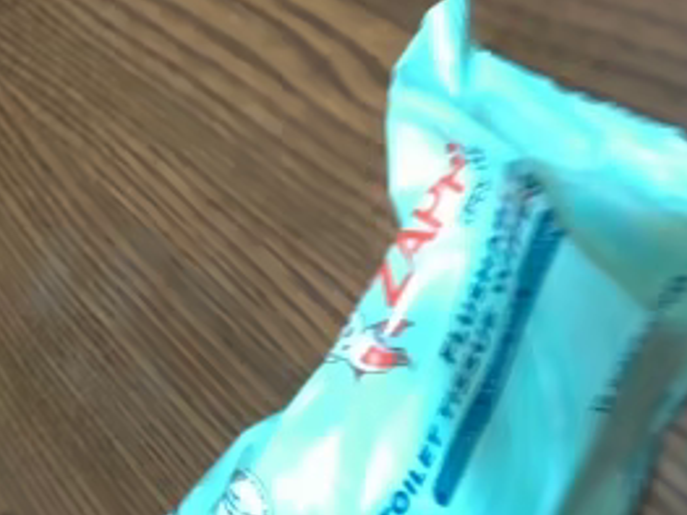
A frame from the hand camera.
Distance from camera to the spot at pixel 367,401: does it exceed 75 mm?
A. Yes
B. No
A
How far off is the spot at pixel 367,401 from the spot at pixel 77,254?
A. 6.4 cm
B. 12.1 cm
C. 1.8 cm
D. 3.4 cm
B
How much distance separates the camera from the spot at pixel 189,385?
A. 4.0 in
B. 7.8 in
B
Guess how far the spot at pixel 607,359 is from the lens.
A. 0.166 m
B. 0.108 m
B
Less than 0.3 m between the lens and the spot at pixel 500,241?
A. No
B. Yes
B
